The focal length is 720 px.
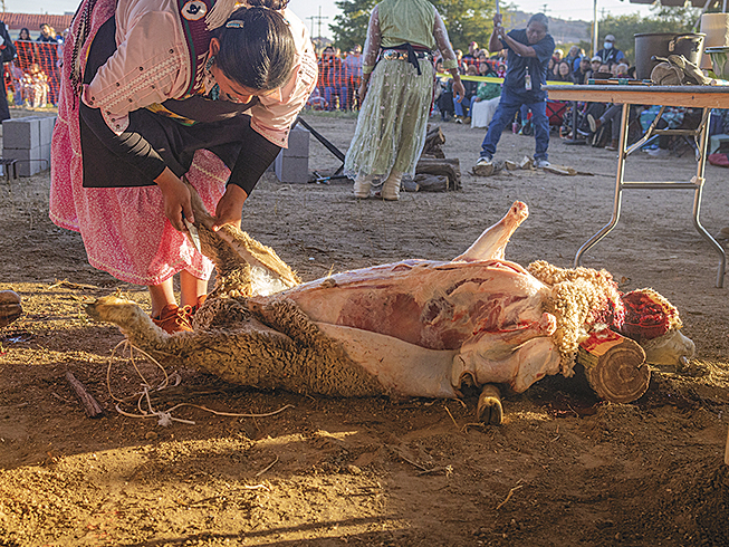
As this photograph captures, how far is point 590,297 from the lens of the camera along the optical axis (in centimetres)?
269

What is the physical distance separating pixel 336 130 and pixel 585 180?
253 inches

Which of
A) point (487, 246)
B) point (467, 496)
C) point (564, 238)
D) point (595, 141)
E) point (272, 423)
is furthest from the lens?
point (595, 141)

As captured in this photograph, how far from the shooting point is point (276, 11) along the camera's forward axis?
8.08 feet

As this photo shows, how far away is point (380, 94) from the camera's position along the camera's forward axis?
698 cm

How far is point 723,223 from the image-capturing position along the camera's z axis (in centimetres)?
653

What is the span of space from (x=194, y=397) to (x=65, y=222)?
3.97 feet

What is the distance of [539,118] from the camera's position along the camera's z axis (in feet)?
31.8

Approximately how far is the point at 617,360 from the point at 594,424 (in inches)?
9.9

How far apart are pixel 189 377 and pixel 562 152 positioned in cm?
1116

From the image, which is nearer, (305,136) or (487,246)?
(487,246)

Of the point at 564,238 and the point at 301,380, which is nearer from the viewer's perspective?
the point at 301,380

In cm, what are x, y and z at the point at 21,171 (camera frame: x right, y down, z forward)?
(-386, -115, 782)

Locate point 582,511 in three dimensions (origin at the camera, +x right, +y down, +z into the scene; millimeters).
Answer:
(605, 665, 2050)

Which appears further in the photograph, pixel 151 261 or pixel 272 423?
pixel 151 261

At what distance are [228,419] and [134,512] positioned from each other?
633 millimetres

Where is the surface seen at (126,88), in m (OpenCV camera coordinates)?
(-0.85, -0.66, 2.50)

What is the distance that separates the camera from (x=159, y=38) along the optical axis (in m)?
2.45

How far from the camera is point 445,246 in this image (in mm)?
5379

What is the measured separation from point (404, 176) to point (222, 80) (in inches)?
212

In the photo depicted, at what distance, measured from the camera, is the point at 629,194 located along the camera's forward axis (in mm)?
8215

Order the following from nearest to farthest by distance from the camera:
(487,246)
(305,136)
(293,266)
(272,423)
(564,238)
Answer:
(272,423)
(487,246)
(293,266)
(564,238)
(305,136)

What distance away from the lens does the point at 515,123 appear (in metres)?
16.1
